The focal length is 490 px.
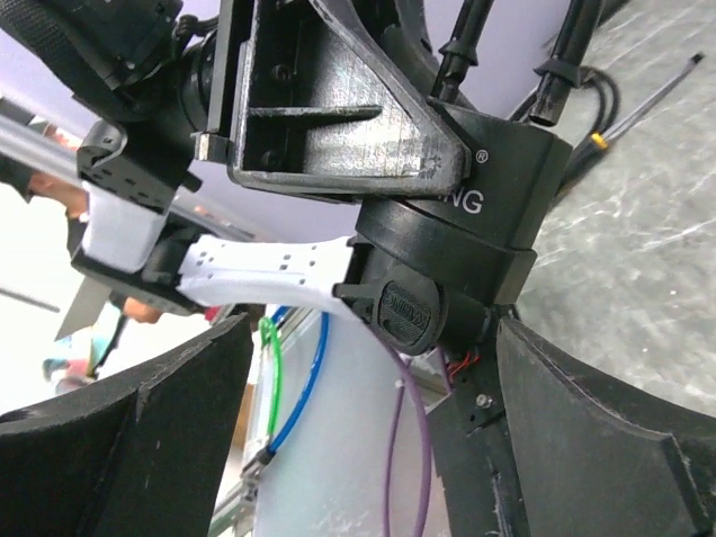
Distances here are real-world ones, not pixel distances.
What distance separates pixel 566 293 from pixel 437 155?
31.9 centimetres

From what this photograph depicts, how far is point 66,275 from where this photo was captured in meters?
3.056

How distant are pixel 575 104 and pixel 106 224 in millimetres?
460

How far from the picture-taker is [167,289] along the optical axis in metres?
0.499

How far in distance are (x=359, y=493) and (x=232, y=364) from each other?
44.8 cm

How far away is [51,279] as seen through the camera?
3057 mm

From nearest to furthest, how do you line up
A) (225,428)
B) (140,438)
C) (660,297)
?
(140,438) < (225,428) < (660,297)

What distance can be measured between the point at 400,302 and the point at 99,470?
99mm

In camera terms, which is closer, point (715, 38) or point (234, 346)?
point (234, 346)

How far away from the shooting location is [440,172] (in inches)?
5.02

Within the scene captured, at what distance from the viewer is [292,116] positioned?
0.160 metres

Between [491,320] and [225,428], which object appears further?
[491,320]

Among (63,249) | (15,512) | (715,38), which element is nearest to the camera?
(15,512)

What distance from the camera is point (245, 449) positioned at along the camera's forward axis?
2.779 ft

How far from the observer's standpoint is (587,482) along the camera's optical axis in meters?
0.076

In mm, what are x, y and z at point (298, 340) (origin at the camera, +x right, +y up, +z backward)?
(-101, -125, -859)

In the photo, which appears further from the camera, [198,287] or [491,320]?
[198,287]

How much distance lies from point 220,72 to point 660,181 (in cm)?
34.6

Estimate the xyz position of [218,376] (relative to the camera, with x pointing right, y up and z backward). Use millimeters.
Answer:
(-34, -26, -122)

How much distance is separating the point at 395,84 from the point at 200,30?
0.141 m

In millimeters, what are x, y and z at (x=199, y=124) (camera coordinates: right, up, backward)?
(-73, 67, -230)

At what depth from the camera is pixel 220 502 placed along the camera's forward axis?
0.775m

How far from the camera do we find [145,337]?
3.001 m
